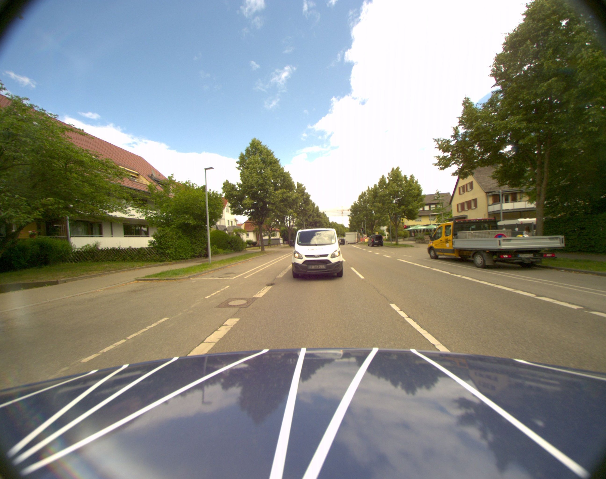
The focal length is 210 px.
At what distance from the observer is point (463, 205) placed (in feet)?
110

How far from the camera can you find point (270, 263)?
14.9 meters

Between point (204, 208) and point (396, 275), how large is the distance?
43.5 feet

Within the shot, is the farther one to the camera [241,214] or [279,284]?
[241,214]

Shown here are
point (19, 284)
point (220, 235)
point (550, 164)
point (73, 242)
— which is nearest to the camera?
point (19, 284)

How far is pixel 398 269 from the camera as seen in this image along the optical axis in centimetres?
1056

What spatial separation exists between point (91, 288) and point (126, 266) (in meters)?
4.98

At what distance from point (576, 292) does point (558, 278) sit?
2184 mm

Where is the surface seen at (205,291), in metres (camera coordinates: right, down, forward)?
(-3.35, 1.68, 7.25)

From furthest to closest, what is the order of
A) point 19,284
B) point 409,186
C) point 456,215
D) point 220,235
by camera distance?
point 456,215 > point 409,186 > point 220,235 > point 19,284

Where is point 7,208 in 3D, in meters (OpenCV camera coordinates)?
(-9.06, -1.02, 6.50)

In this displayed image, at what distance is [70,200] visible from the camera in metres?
8.73

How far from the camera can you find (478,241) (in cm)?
973

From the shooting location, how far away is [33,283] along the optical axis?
827cm

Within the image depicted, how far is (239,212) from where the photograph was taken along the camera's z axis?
23.9m

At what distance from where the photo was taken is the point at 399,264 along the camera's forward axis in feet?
40.7

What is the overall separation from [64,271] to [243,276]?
9.17 metres

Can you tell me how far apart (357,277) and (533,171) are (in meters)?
12.4

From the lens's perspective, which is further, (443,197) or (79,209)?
(443,197)

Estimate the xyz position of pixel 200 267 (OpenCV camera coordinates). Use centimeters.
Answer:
(-621, 155, 1270)

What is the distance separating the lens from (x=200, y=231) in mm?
17358

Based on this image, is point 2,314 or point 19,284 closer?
point 2,314

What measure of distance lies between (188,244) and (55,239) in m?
8.52
